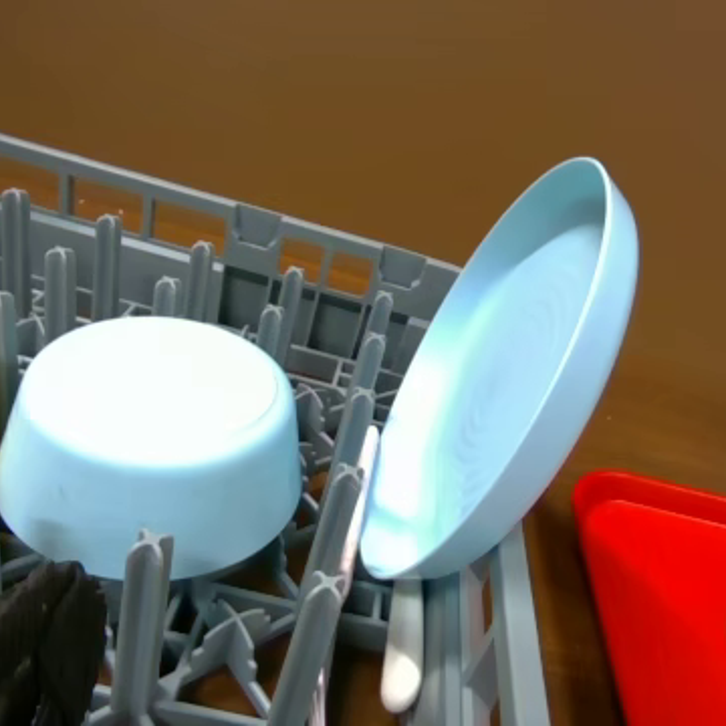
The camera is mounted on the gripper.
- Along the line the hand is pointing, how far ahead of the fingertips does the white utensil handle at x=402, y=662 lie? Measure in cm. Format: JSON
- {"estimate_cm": 10.1}
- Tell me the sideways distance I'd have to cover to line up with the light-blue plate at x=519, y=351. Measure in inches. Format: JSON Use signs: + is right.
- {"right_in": 1.7}
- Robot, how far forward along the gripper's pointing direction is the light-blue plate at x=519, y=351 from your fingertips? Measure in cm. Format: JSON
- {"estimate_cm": 17.7}
